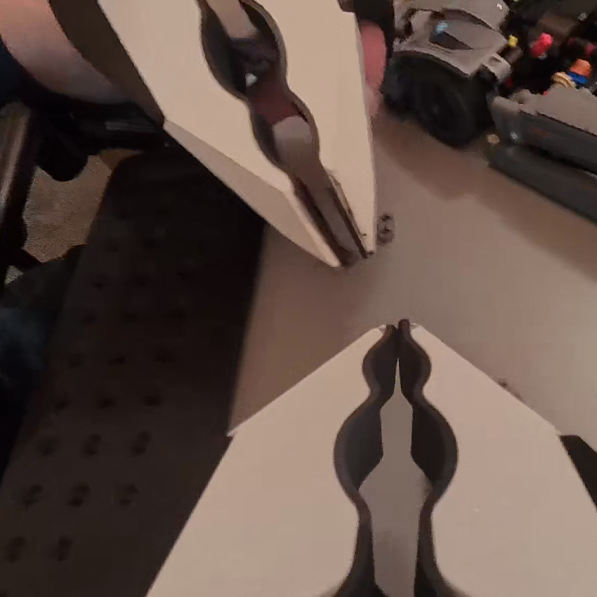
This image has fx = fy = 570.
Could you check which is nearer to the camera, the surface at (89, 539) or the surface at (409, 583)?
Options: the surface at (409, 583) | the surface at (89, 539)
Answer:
the surface at (409, 583)
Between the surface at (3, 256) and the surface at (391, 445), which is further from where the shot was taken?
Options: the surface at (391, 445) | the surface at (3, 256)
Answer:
the surface at (3, 256)
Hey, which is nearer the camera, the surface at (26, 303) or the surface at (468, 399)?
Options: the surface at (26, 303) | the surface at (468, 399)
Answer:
the surface at (468, 399)
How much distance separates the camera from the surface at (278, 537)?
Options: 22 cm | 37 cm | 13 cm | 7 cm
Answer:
7 cm
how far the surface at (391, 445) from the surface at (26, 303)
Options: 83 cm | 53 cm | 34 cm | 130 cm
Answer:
34 cm
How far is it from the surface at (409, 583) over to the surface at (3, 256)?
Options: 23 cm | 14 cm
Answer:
23 cm
